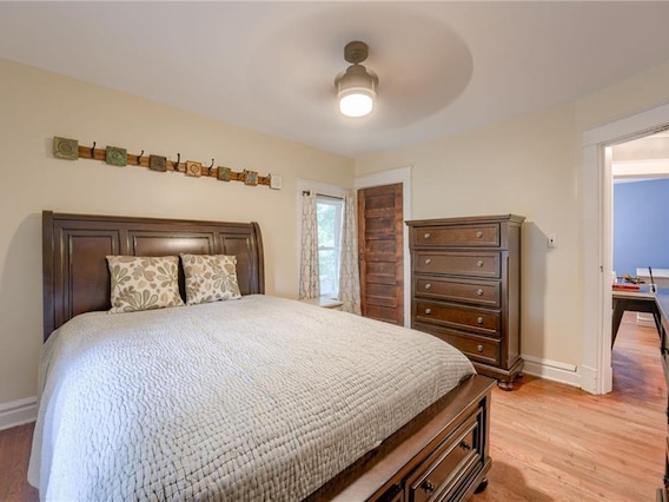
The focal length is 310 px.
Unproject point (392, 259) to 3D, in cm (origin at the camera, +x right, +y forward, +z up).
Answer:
(73, 382, -11)

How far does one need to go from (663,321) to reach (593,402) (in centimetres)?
141

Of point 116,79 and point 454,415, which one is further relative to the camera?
point 116,79

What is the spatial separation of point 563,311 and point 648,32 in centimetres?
198

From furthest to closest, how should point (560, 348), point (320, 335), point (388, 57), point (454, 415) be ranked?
point (560, 348), point (388, 57), point (320, 335), point (454, 415)

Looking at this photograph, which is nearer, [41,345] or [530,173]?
[41,345]

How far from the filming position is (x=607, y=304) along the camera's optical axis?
2418 millimetres

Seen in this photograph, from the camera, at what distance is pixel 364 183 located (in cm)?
410

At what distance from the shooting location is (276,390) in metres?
0.92

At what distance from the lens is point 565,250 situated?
2610mm

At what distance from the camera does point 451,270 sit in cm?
277

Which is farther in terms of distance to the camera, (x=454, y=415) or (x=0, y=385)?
(x=0, y=385)

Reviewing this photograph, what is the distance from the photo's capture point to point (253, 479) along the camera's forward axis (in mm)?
679

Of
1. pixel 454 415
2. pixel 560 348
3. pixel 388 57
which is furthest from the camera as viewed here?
pixel 560 348

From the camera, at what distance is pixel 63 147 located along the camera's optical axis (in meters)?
2.10

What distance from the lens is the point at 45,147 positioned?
2.08 meters

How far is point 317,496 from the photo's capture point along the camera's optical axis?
80 centimetres

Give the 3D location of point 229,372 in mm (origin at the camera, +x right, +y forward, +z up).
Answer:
(-355, 1024, -410)

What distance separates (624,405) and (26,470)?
378 cm

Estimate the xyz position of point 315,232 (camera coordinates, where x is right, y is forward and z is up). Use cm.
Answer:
(-23, 364, 22)

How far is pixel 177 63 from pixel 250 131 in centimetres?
113

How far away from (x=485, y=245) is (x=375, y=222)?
5.43 feet

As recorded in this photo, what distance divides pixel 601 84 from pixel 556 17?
1038 millimetres
